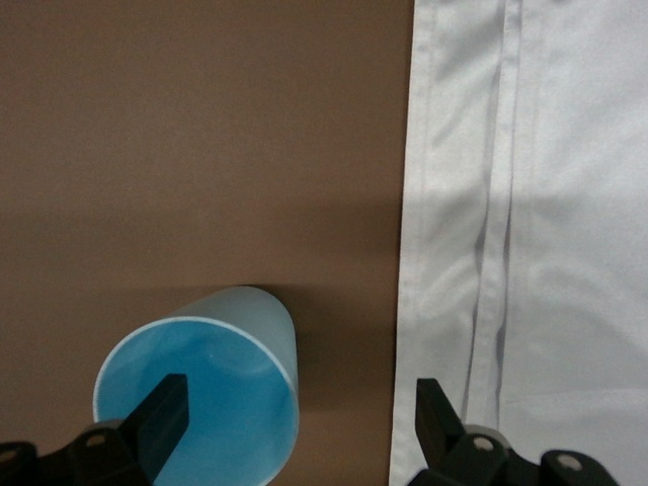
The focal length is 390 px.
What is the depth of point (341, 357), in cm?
22.5
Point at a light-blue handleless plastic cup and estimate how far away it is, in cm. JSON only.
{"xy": [230, 339], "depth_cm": 22.5}
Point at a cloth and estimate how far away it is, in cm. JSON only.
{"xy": [522, 288], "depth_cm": 21.4}
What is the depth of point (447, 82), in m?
0.200
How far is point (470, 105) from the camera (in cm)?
20.1
